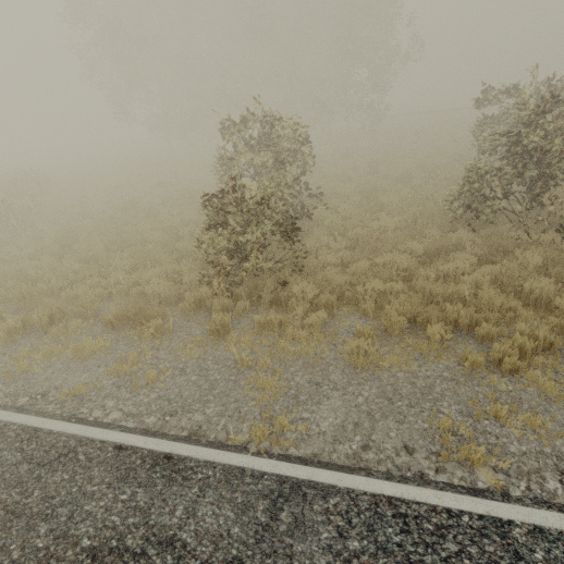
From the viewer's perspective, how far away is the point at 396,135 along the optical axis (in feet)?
89.6

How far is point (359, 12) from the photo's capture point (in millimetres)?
25825

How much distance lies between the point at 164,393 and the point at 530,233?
917 centimetres

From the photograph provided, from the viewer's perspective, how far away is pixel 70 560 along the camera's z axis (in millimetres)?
2946

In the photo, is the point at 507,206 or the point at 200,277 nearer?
the point at 200,277

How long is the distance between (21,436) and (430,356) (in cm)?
600

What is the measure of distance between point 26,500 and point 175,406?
1957 millimetres

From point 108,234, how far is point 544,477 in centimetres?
1306

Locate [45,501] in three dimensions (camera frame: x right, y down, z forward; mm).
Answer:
(-2578, 2391, 3475)

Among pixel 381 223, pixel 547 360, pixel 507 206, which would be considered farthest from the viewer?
pixel 507 206

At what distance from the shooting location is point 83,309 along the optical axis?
7.15 metres

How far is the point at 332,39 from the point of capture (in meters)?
26.1

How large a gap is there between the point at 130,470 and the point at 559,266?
27.5ft

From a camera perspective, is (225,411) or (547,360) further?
(547,360)

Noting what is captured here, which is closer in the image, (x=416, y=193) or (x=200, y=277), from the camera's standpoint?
(x=200, y=277)

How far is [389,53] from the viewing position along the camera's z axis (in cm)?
2828

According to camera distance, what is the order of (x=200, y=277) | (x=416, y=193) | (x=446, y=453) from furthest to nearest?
1. (x=416, y=193)
2. (x=200, y=277)
3. (x=446, y=453)

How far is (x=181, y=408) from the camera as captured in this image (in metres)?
4.85

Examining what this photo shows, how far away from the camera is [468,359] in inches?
206

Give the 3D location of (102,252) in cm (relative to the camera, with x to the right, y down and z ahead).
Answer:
(-533, -86, 1005)

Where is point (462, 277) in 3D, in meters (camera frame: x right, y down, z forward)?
(3.53, -0.07, 7.18)

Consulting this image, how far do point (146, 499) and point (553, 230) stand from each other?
974 centimetres

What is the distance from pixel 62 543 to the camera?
3.08m
